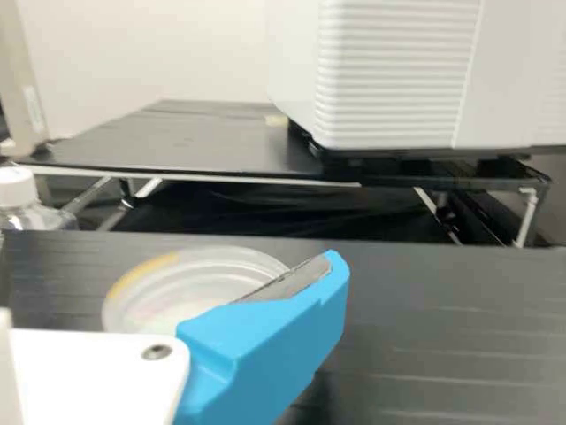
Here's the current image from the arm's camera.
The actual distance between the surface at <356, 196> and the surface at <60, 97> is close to 37 inches.
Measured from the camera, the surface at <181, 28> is 43 inches away.
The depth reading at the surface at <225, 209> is 30 inches.
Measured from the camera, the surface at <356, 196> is 33 inches away.
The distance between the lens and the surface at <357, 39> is 13 inches.
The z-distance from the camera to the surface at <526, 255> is 11 inches.
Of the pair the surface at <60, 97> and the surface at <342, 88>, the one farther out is the surface at <60, 97>.
